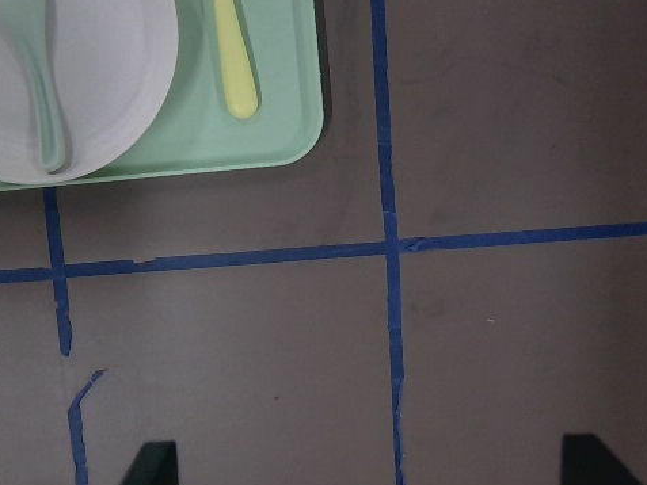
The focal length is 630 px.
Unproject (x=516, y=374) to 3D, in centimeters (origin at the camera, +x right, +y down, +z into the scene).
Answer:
(14.9, 10.2, 49.1)

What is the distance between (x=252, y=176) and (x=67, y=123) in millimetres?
135

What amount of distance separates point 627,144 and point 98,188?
38.9 centimetres

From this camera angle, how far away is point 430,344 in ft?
1.587

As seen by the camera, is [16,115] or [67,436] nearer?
[16,115]

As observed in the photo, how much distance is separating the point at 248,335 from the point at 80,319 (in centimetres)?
12.4

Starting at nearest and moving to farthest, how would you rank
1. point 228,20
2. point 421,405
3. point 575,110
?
point 228,20, point 575,110, point 421,405

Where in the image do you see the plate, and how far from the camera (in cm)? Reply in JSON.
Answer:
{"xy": [113, 20], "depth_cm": 43.1}

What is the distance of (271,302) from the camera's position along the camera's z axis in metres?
0.472

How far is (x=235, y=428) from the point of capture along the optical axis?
0.486 meters

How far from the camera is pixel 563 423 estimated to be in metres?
0.500

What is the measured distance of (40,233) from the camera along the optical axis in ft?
1.489

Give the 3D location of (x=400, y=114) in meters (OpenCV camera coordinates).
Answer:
(0.056, -0.093, 0.454)

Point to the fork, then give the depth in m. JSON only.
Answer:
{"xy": [227, 20], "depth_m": 0.432}

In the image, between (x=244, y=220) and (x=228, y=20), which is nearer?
(x=228, y=20)

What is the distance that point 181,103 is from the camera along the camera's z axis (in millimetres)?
443

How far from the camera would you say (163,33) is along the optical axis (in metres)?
0.434

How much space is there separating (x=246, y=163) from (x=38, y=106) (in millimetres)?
149

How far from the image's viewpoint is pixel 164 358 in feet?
1.555
